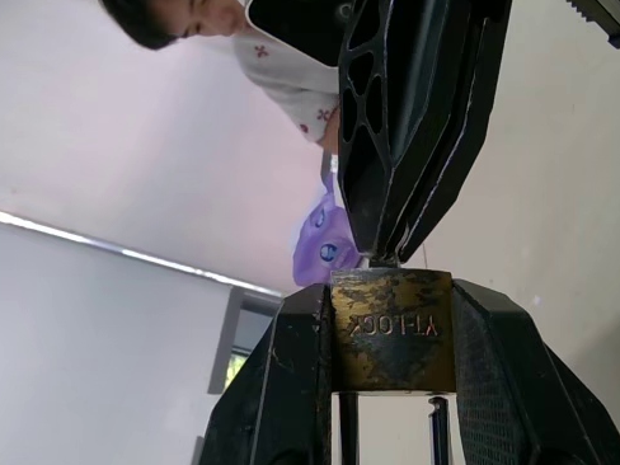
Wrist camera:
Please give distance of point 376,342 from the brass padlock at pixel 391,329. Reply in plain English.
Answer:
Measured point to point, point 376,342 and the brass padlock at pixel 391,329 are 0.4 centimeters apart.
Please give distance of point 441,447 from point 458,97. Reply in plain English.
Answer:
Measured point to point, point 441,447 and point 458,97 are 6.9 centimeters apart.
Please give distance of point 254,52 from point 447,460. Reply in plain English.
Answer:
Measured point to point, point 254,52 and point 447,460 are 87.2 centimeters apart.
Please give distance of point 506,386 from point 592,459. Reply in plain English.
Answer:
Measured point to point, point 506,386 and point 592,459 are 1.2 centimeters apart.
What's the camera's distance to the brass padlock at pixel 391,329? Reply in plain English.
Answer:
The brass padlock at pixel 391,329 appears at a camera distance of 9.1 centimeters.
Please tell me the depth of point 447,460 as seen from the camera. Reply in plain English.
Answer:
From where the picture was taken, point 447,460 is about 9.5 centimeters away.
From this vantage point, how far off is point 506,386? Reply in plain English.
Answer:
Point 506,386 is at a depth of 6.1 centimeters.
